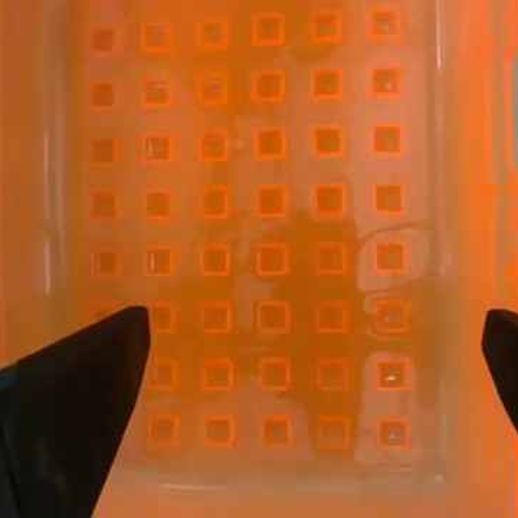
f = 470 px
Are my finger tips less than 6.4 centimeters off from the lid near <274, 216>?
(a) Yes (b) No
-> a
